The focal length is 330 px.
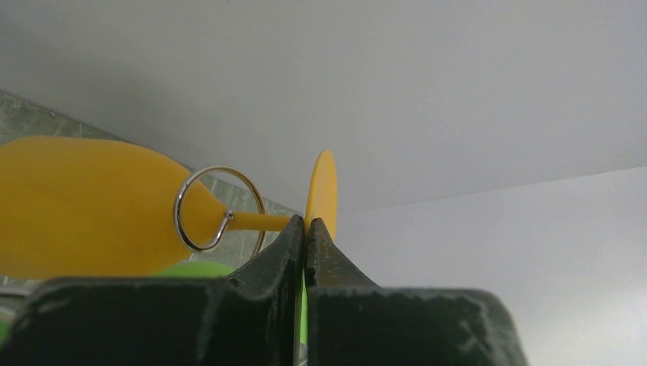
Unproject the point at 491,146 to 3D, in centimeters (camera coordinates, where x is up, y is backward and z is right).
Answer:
(6.4, -54.7, 28.2)

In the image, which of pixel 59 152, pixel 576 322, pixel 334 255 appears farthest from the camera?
pixel 576 322

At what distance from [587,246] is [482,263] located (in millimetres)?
192

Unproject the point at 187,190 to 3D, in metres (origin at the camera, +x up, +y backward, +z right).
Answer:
(-0.003, -0.159, -0.065)

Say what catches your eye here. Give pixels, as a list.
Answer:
- small wire ring (217,207)

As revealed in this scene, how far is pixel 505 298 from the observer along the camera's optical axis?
26.53 inches

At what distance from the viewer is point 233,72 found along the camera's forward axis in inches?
14.15

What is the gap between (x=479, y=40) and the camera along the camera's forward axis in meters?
0.327

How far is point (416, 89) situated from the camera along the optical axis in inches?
15.70

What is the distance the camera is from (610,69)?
1.224 feet

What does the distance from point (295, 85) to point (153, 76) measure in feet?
0.514

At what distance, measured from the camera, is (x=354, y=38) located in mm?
320

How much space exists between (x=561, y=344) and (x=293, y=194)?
0.598m

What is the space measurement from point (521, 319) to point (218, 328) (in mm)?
781

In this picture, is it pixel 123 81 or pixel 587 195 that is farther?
pixel 587 195

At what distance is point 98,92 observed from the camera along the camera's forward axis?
382 mm

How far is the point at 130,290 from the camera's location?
34 mm

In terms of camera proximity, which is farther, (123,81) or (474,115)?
(474,115)
